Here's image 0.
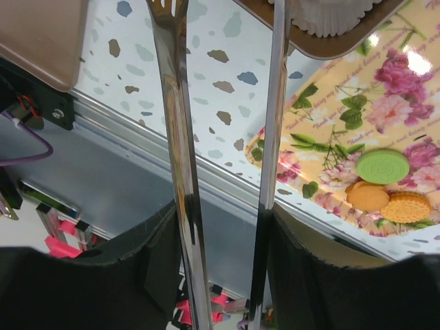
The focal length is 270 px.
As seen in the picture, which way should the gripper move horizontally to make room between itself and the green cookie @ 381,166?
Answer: left
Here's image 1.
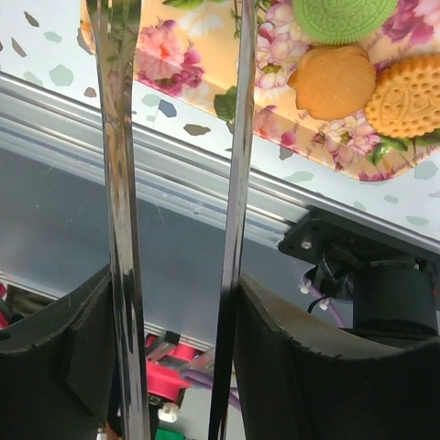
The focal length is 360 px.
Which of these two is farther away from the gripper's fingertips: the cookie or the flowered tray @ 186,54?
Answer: cookie
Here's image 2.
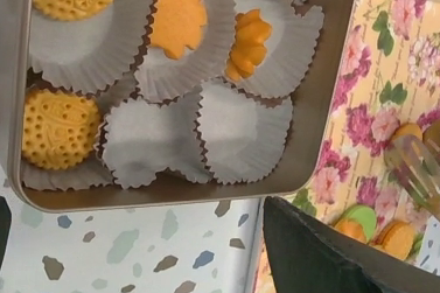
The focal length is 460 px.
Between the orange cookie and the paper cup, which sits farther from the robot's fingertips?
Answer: paper cup
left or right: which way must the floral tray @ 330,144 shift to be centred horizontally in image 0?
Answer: left
